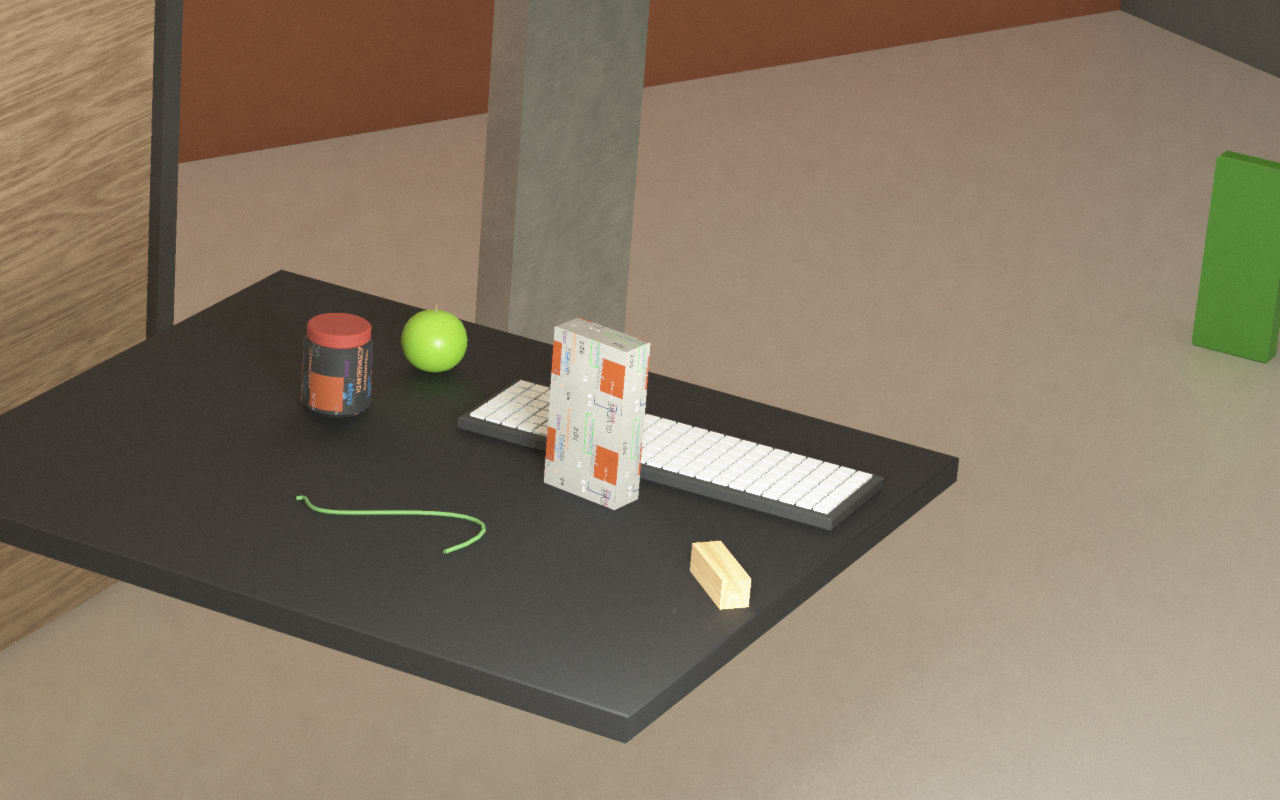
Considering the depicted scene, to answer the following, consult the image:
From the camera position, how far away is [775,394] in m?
6.272

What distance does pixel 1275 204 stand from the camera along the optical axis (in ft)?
21.118

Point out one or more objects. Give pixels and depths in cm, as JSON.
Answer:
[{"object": "box", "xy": [596, 413], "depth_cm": 408.1}, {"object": "keyboard", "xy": [698, 461], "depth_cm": 418.9}]

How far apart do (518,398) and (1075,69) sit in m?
3.761

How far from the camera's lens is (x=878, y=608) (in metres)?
5.598

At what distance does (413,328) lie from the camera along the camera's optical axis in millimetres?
4370

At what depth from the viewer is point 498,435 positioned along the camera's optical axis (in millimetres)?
4242

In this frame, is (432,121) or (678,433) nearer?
(678,433)

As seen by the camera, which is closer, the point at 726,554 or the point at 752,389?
the point at 726,554

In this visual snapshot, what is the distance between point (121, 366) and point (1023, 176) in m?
3.210

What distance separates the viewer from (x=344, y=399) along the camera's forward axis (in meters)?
4.254

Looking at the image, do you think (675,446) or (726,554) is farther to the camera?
(675,446)

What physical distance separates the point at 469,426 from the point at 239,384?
0.264 metres

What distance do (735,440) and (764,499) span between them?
141mm

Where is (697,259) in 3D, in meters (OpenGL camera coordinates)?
(0.096, 0.235, -6.784)

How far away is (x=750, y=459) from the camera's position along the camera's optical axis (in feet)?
13.790

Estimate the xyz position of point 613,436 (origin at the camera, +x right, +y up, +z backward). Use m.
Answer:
(-0.027, -0.037, -4.076)

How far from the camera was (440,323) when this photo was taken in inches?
171.95
